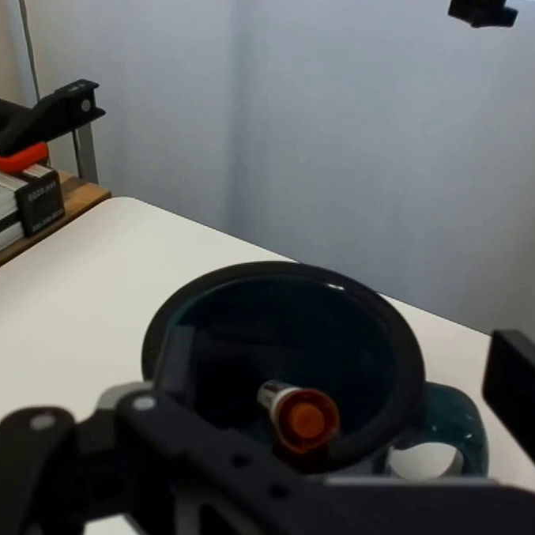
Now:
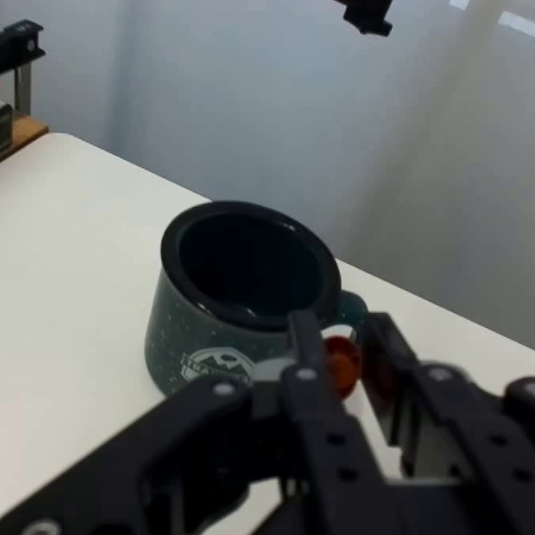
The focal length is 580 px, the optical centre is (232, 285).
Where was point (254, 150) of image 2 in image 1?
[381, 201]
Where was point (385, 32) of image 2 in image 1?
[507, 22]
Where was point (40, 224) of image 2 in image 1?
[77, 304]
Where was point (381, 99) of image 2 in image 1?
[528, 127]
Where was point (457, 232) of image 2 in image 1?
out of view
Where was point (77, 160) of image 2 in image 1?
[136, 226]
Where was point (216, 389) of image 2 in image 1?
on the gripper
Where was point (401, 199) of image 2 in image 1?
out of view
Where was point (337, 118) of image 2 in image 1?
[475, 155]
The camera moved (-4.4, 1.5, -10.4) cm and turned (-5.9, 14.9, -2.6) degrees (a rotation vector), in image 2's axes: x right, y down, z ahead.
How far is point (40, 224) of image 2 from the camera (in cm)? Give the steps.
In image 1: (77, 304)
Lens distortion: small
Corrected for the turn = (77, 304) rotated by (5.9, -14.9, 2.6) degrees = (-101, 231)
Parallax in x = -101 - 40 = -141 px
Pixels from centre = -101 - 232 = -333 px
Depth = (focal length · move right - pixels from centre · move ahead) / parallax = (580 · (-4.4) - (-333) · (-10.4)) / (-141) = (-2552 - 3463.2) / (-141) = -6015.2 / (-141) = 42.7 cm
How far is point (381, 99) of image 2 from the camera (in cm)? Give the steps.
In image 1: (528, 127)
Lens distortion: small
Corrected for the turn = (528, 127) rotated by (5.9, -14.9, 2.6) degrees = (370, 88)
Parallax in x = 370 - 381 = -11 px
Pixels from centre = 370 - 232 = 138 px
Depth = (focal length · move right - pixels from centre · move ahead) / parallax = (580 · (-4.4) - 138 · (-10.4)) / (-11) = (-2552 - (-1435.2)) / (-11) = -1116.8 / (-11) = 101.5 cm
